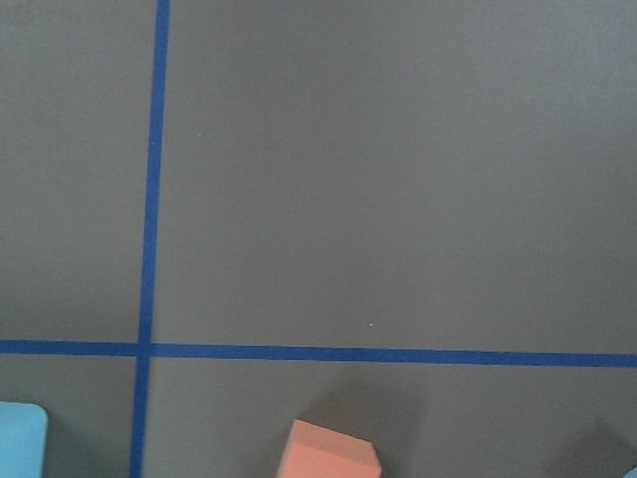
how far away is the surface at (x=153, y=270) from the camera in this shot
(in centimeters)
40.9
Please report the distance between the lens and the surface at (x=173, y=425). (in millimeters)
401
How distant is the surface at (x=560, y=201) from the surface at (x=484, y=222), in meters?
0.062
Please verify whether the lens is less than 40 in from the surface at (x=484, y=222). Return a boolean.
True
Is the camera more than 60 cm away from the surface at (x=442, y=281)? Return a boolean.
False
